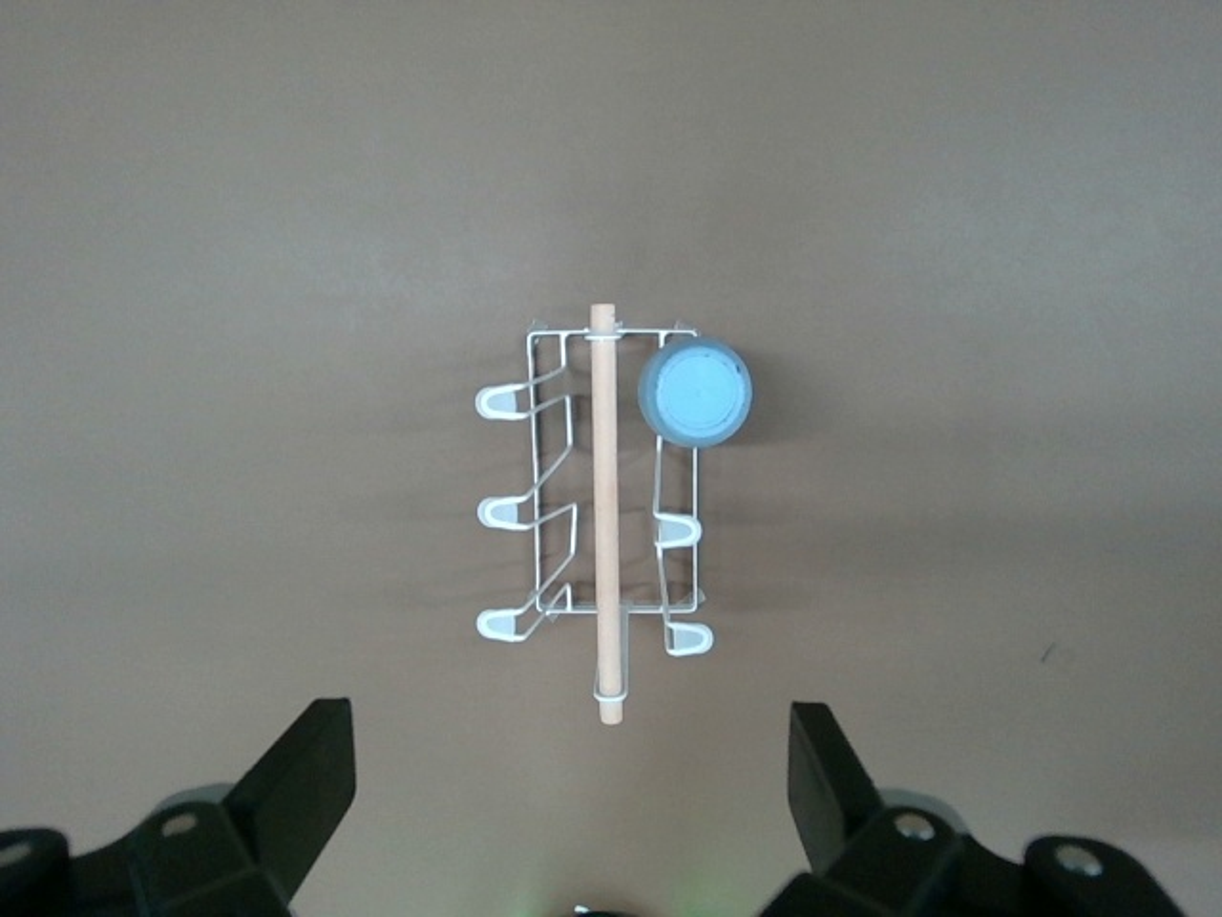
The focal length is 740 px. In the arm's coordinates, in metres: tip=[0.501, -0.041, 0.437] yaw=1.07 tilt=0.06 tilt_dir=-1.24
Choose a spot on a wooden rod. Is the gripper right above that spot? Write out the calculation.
Wooden rod: at (602, 511)
Where the gripper would land: (617, 513)
Offset right in the image ≈ -0.009 m
Offset up in the image ≈ 0.002 m
Image right, in the arm's axes = (cos(yaw), sin(yaw)) = (cos(1.07), sin(1.07)) = (0.480, 0.877)
Image up, in the arm's axes = (-sin(yaw), cos(yaw)) = (-0.877, 0.480)
Move = offset right × image right + offset up × image up = -0.009 × (0.480, 0.877) + 0.002 × (-0.877, 0.480) = (-0.006, -0.007) m
New position = tip + move = (0.501, -0.041) + (-0.006, -0.007) = (0.495, -0.048) m
Length of the move = √((-0.006)² + (-0.007)²) = 0.009 m
Lined up (within 0.02 m)? 0.009 < 0.02, so yes
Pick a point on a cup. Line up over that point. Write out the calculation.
Cup: at (692, 390)
Where the gripper would land: (617, 513)
Offset right in the image ≈ 0.044 m
Offset up in the image ≈ 0.070 m
Image right, in the arm's axes = (cos(yaw), sin(yaw)) = (cos(1.07), sin(1.07)) = (0.480, 0.877)
Image up, in the arm's axes = (-sin(yaw), cos(yaw)) = (-0.877, 0.480)
Move = offset right × image right + offset up × image up = 0.044 × (0.480, 0.877) + 0.070 × (-0.877, 0.480) = (-0.040, 0.072) m
New position = tip + move = (0.501, -0.041) + (-0.040, 0.072) = (0.461, 0.031) m
Length of the move = √((-0.040)² + 0.072²) = 0.082 m
Lined up before moving (within 0.02 m)? 0.082 ≥ 0.02, so no
